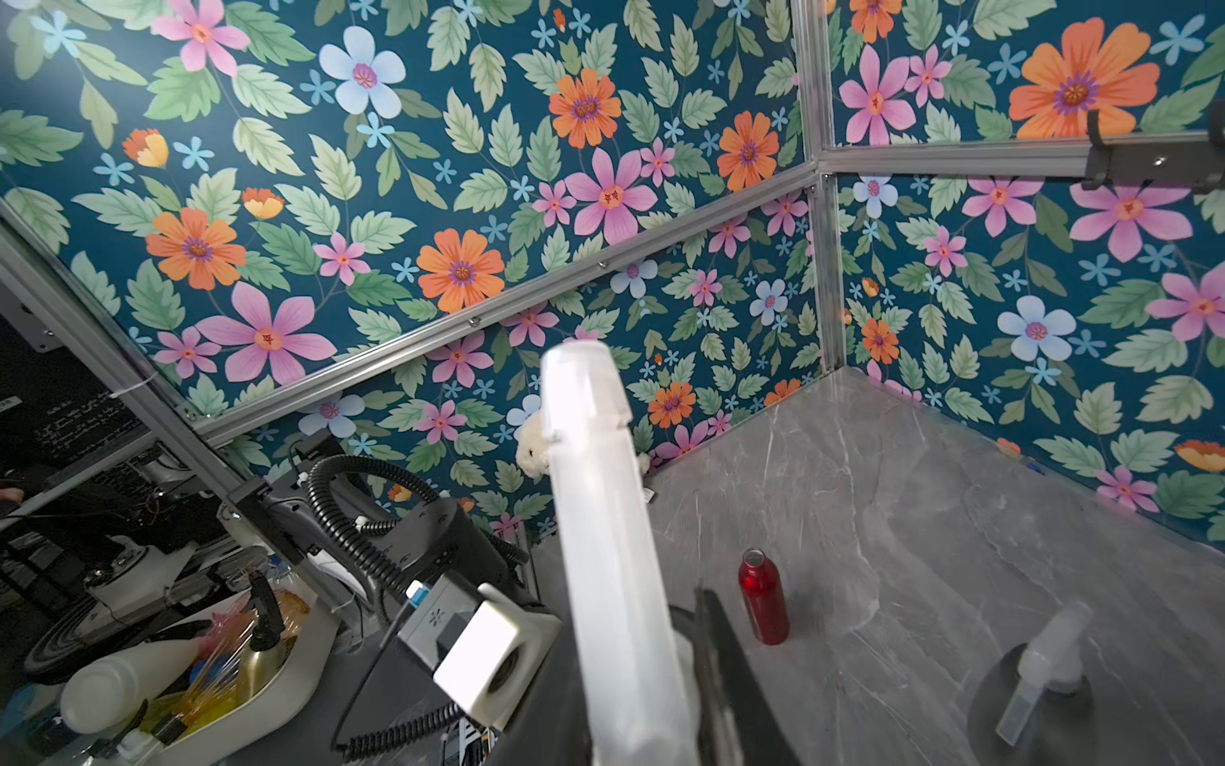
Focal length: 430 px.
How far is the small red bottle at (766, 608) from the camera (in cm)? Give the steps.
True size: about 12.0 cm
Opposite edges: (751, 548), (775, 644)
Size in pixels = sqrt((775 - 751)^2 + (644 - 548)^2) = 99 px
Depth = focal length * true size / size in pixels = 430 * 12.0 / 99 = 52.1 cm
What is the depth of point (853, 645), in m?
0.499
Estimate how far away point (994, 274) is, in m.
0.576
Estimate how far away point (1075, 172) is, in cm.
44.6
